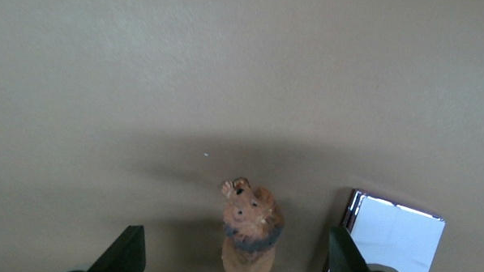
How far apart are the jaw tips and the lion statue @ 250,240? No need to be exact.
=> 1 centimetre in a straight line.
